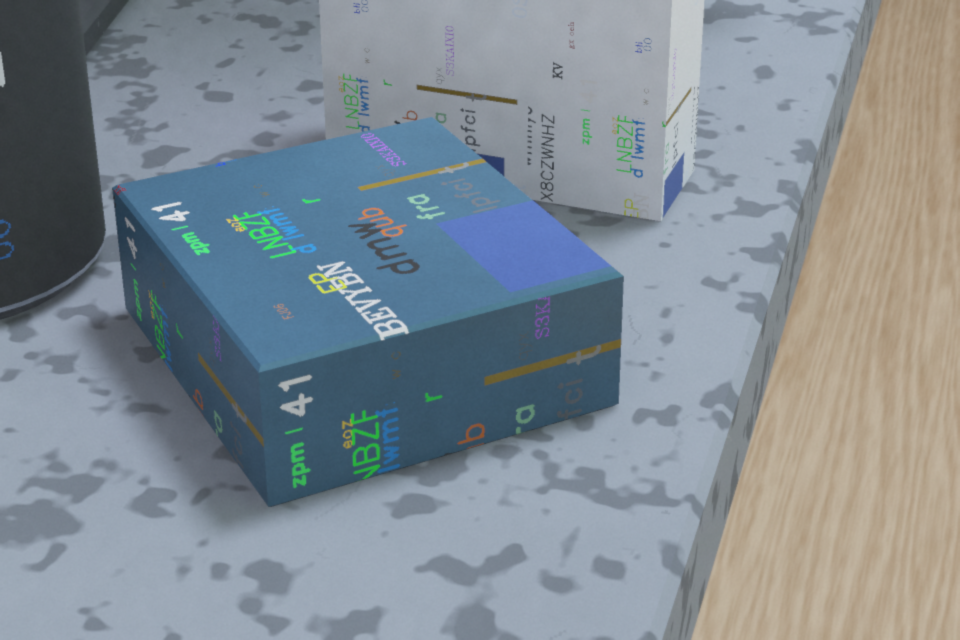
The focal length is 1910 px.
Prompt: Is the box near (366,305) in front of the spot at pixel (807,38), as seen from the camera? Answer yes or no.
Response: Yes.

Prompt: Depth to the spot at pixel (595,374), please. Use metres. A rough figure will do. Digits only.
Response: 0.35

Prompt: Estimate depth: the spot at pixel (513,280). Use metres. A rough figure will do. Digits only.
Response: 0.34

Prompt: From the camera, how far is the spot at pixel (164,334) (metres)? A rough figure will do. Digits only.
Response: 0.37

